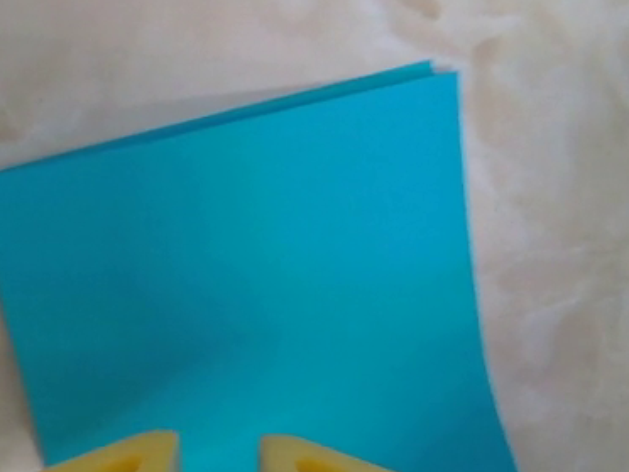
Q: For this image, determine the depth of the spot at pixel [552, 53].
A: around 15.8 centimeters
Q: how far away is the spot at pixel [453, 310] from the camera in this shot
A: around 15.0 centimeters
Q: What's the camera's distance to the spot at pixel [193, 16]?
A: around 10.7 centimeters
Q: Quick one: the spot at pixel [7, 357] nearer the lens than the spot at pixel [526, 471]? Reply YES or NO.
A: YES
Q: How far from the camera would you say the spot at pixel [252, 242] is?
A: around 11.8 centimeters
